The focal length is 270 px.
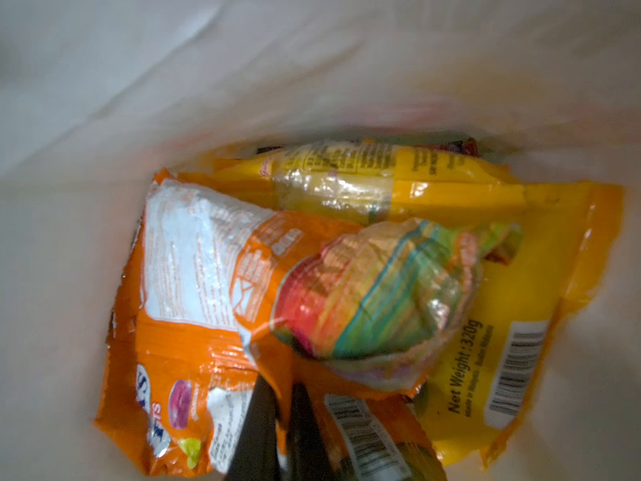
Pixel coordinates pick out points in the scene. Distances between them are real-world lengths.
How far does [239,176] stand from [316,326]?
0.07 m

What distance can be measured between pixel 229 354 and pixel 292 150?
86mm

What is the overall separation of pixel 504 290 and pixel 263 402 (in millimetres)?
101

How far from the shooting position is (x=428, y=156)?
0.11 m

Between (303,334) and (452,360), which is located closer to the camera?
(303,334)

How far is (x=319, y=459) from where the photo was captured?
0.06 metres

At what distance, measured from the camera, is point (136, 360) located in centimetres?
13.2

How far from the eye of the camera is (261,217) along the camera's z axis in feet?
0.32

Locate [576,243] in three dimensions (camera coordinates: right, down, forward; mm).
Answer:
(99, 1, 113)

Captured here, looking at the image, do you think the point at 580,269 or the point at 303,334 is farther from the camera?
the point at 580,269

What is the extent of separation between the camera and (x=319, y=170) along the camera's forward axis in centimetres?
11.3

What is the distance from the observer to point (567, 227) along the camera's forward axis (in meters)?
0.11

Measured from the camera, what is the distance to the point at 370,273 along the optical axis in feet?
0.29

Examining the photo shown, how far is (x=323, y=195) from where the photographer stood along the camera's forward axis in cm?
11.4

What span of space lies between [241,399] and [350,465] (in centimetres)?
5.1

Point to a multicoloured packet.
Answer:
[378,292]

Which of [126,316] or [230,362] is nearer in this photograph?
[230,362]

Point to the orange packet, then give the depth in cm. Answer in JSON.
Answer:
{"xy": [186, 292], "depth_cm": 10.6}

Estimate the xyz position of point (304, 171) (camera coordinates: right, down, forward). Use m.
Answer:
(-0.007, -0.027, 0.114)
